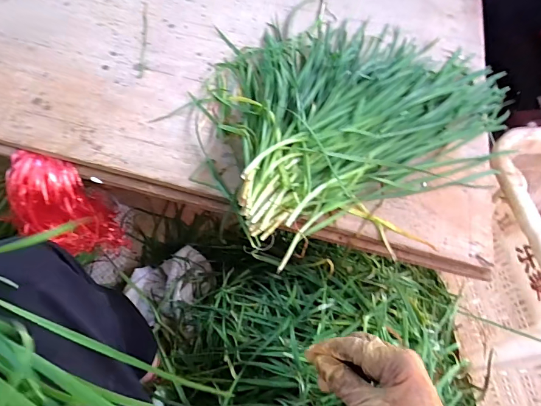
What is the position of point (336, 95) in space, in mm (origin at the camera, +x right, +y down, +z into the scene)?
(95, -155, 529)

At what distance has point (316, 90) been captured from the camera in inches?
22.06

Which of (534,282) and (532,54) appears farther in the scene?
(532,54)

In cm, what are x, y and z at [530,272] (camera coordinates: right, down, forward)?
(39.9, 10.7, 56.3)

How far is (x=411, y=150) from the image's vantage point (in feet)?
1.751

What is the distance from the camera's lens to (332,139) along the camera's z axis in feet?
1.616

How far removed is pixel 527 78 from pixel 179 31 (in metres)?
0.718

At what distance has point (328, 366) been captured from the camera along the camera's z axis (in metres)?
0.293

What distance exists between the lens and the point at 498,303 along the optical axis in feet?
2.129

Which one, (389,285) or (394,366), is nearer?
(394,366)

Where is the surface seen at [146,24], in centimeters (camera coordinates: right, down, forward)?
(-22.6, -32.6, 66.5)

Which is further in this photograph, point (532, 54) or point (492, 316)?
point (532, 54)

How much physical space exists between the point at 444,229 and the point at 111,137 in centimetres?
47.7

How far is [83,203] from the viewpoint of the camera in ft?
1.752

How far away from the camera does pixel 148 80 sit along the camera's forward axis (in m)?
0.591

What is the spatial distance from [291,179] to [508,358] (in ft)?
1.656

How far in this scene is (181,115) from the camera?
1.807 ft

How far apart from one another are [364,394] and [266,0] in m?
0.721

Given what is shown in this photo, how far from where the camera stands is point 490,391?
657 mm

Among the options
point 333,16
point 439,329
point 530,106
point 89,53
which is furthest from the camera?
point 530,106

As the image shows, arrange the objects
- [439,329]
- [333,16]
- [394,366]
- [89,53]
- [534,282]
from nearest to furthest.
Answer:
[394,366]
[439,329]
[534,282]
[89,53]
[333,16]

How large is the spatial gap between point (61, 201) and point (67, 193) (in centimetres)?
1.5

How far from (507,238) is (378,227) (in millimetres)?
290
